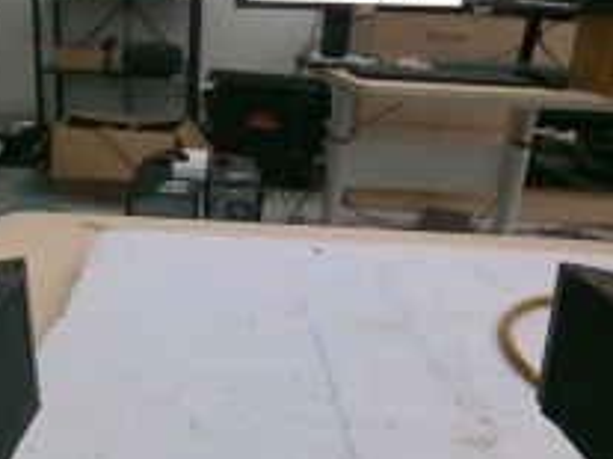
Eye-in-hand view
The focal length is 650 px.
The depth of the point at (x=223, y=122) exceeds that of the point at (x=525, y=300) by 8.5 ft.
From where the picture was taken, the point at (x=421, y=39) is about 9.1 ft away.
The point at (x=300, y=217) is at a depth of 8.9 ft.
